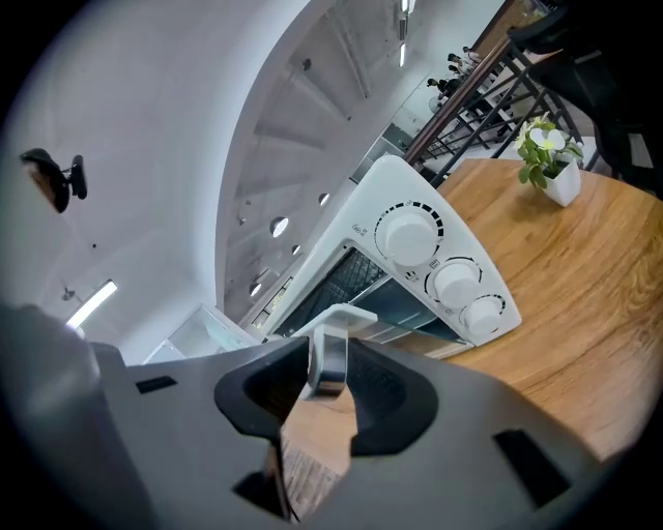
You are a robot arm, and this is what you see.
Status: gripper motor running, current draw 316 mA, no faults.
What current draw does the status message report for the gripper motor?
316 mA
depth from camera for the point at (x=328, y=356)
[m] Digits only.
0.095
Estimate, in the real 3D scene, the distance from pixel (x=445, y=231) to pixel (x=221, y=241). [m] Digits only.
2.246
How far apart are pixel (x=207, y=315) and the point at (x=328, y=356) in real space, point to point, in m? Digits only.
3.605
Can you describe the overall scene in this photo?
A gripper with dark fingertips is at the front of a white toaster oven with three round knobs, which sits on a round wooden table beside a small potted plant. Behind it is a bright indoor space with white walls and ceiling lights. Several people are visible in the distance beyond a dark railing.
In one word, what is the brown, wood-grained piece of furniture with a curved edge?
Table
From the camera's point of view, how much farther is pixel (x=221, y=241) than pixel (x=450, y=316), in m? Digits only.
1.605
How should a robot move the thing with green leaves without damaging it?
Grip it gently by its white pot and keep it upright, avoiding the leaves and petals.
